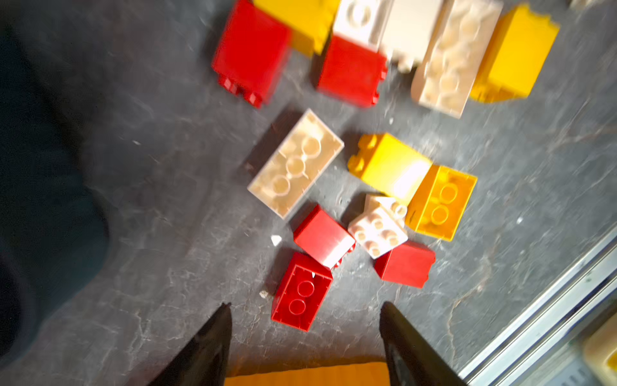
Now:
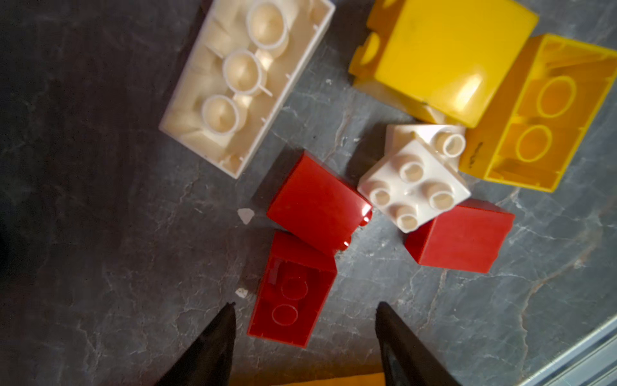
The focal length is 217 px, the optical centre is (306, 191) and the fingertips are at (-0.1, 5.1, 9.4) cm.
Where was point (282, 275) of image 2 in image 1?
[299, 279]
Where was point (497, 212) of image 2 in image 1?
[425, 249]
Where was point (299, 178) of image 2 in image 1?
[314, 220]
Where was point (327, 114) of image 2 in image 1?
[333, 185]
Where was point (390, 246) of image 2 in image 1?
[365, 268]
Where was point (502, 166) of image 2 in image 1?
[425, 225]
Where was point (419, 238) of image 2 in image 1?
[382, 262]
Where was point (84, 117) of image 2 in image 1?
[189, 171]
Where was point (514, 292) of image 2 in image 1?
[443, 306]
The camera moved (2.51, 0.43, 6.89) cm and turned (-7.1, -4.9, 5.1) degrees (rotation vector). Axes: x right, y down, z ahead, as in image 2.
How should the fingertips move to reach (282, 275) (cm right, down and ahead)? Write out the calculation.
Same point in image 1: (299, 279)
Lens distortion: small
Corrected for the turn = (299, 279) rotated by (7.1, 4.9, -5.1) degrees = (324, 249)
Disparity in x = 324 - 282 = 42 px
Pixels from centre = 324 - 306 = 18 px
Depth = (focal length × move right - pixels from centre × move ahead) / disparity = (217 × 2.51 - 18 × 6.89) / 42 = (544.67 - 124.02) / 42 = 420.65 / 42 = 10.0 cm
Right of the camera ≈ -1.1 cm
Down from the camera ≈ 3.6 cm
Offset = (right, down, depth) - fingertips = (-1.1, 3.6, 10.0) - (-0.1, 5.1, 9.4) = (-1.0, -1.5, 0.6) cm
Is that point where the fingertips would close? maybe
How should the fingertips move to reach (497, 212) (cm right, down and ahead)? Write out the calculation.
Same point in image 1: (425, 249)
Lens distortion: small
Corrected for the turn = (425, 249) rotated by (7.1, 4.9, -5.1) degrees = (451, 211)
Disparity in x = 451 - 497 = -46 px
Pixels from centre = 451 - 306 = 145 px
Depth = (focal length × move right - pixels from centre × move ahead) / disparity = (217 × 2.51 - 145 × 6.89) / (-46) = (544.67 - 999.05) / (-46) = -454.38 / (-46) = 9.9 cm
Right of the camera = (x - centre x) × depth / focal length = (497 - 306) × 9.9 / 217 = 8.7 cm
Down from the camera = (y - centre y) × depth / focal length = (212 - 191) × 9.9 / 217 = 1.0 cm
Offset = (right, down, depth) - fingertips = (8.7, 1.0, 9.9) - (-0.1, 5.1, 9.4) = (8.8, -4.1, 0.5) cm
Is that point where the fingertips would close? no
